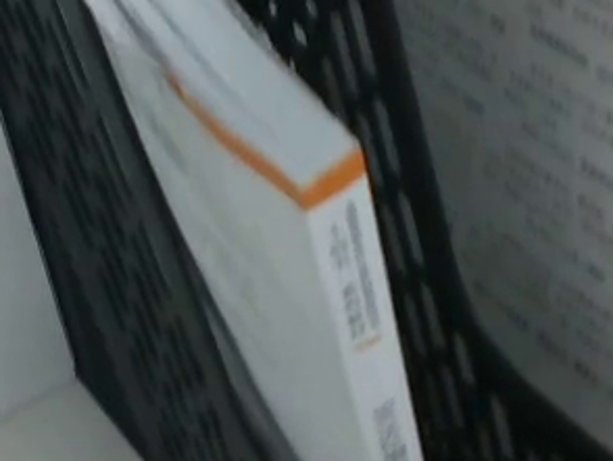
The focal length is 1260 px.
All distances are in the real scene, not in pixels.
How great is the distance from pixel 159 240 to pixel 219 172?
0.074m

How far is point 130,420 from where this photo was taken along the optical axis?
47.9 cm

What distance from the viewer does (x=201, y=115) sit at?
0.803 ft

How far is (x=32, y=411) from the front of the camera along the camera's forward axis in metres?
0.539

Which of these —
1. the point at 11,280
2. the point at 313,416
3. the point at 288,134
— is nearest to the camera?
the point at 288,134

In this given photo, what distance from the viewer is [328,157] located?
222 millimetres

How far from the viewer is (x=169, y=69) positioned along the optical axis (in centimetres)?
24.8

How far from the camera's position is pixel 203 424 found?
386mm

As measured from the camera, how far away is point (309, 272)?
24.4 centimetres

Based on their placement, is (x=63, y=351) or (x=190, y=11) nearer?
(x=190, y=11)

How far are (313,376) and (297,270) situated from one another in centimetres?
4.5

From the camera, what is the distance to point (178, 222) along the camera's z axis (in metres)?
0.315

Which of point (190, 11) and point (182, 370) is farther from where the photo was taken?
point (182, 370)

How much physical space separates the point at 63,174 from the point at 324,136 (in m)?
0.170

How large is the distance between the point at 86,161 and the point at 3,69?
0.184ft

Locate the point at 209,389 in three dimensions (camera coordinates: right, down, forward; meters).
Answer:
(-0.027, 0.045, 0.358)

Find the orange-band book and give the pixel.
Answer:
(272, 270)

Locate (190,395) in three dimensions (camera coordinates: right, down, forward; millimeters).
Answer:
(-35, 50, 381)
